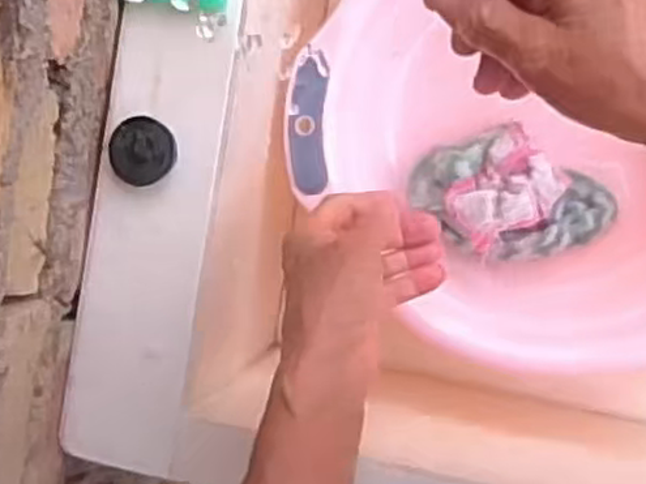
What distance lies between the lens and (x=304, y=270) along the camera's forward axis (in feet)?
1.423

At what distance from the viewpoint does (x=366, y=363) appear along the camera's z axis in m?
0.427

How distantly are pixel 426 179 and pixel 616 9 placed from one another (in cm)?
31.7

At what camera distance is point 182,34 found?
485 millimetres

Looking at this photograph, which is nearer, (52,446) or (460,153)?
(52,446)

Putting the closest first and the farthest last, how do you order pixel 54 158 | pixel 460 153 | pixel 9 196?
pixel 9 196 < pixel 54 158 < pixel 460 153

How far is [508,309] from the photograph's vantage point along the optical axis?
0.637 meters

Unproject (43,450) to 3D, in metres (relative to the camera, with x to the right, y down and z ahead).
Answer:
(-0.156, 0.116, 0.506)

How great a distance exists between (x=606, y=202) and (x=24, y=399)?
0.389 metres

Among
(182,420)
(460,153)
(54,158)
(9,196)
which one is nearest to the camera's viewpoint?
(9,196)

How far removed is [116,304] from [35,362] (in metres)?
0.054

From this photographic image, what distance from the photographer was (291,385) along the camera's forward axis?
406 millimetres

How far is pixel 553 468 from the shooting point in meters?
0.536

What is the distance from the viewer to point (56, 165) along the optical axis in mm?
461

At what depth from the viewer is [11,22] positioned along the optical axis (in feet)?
1.255

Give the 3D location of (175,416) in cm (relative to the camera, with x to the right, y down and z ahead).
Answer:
(-8.2, 9.6, 50.4)

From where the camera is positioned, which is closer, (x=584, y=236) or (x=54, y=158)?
(x=54, y=158)

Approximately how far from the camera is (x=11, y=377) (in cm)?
44.8

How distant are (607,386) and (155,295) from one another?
324mm

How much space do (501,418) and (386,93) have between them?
23.5 cm

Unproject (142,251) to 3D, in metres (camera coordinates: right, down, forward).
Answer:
(-0.100, 0.005, 0.495)

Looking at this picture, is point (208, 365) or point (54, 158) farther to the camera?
point (208, 365)

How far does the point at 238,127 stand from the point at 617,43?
25.4 cm
